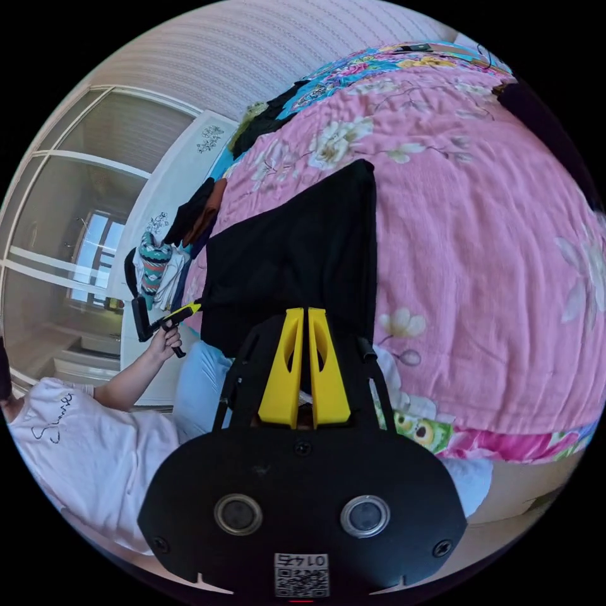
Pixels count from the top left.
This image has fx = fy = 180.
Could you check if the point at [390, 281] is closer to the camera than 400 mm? Yes.
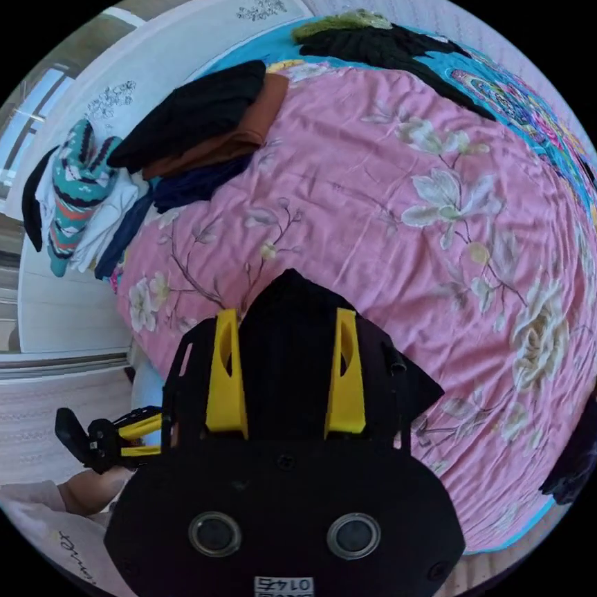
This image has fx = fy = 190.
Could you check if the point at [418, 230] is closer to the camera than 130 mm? No.
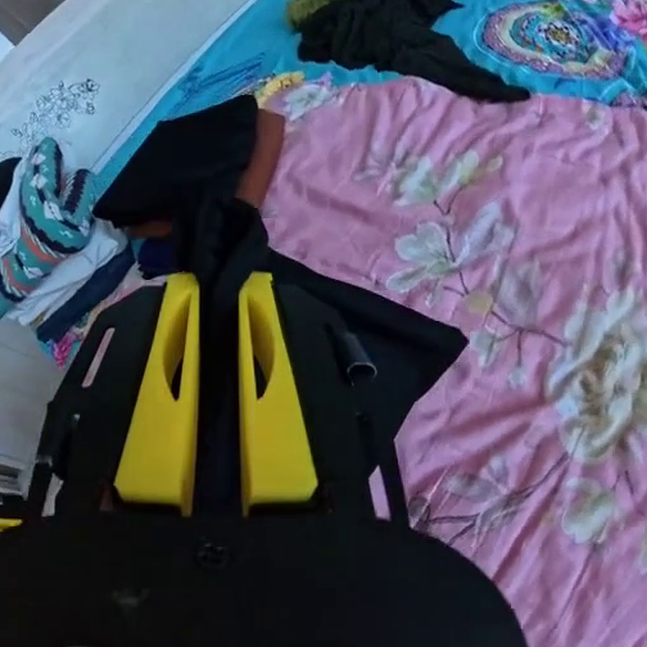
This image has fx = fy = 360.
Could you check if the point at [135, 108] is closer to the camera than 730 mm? No.
